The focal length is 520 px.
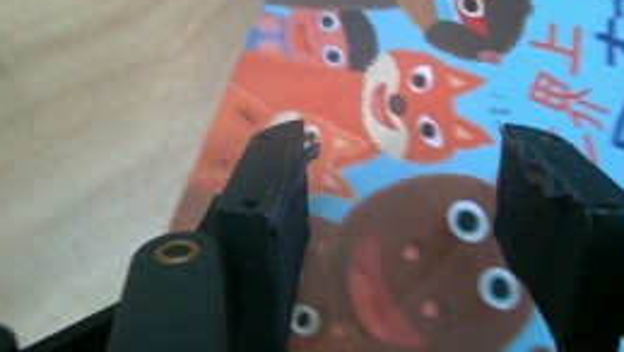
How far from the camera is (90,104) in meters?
0.13

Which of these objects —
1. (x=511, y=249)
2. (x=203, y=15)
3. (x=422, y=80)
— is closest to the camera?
(x=511, y=249)

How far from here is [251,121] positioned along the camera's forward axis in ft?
0.38

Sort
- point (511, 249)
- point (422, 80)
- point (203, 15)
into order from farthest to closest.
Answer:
point (203, 15) → point (422, 80) → point (511, 249)

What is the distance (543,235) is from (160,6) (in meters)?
0.12

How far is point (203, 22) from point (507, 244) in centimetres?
9.9

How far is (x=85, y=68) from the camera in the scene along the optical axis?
0.14m

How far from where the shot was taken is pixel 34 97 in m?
0.13

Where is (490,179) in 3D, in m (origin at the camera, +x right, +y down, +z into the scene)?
(0.042, 0.001, 0.120)

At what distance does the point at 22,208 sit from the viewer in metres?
0.12

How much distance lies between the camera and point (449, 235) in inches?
4.49

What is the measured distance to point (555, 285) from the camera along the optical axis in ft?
0.25

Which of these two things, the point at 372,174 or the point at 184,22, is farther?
the point at 184,22

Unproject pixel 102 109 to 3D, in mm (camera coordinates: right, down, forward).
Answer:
(-52, -17, 134)

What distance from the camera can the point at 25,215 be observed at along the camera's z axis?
123 millimetres

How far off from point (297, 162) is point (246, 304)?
2.4 cm

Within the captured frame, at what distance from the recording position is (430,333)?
4.18 inches

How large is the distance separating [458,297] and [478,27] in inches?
2.78

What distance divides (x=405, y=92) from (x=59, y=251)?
87 millimetres

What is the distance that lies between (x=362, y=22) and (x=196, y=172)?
2.20 inches

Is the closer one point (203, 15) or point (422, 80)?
point (422, 80)

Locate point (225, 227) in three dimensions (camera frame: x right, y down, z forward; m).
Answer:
(-0.012, 0.007, 0.073)

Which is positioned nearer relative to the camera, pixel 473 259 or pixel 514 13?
pixel 473 259
